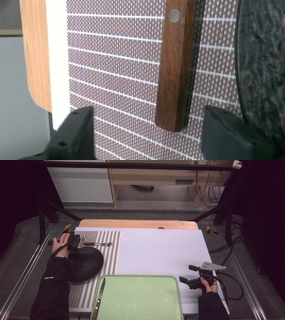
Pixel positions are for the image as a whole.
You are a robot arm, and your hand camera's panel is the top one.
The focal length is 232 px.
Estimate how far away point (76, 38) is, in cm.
18.2
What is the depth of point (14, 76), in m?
1.155
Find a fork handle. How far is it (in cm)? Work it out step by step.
Position in the image: (174, 64)
Edge pixels: (161, 55), (191, 58)
Span in the image = √((191 - 161)² + (58 - 55)²) = 30 px
Actual span ≈ 1.5 cm
Depth = focal length × actual span / span in the image = 232 × 1.5 / 30 = 11.6 cm
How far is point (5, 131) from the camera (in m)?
1.171
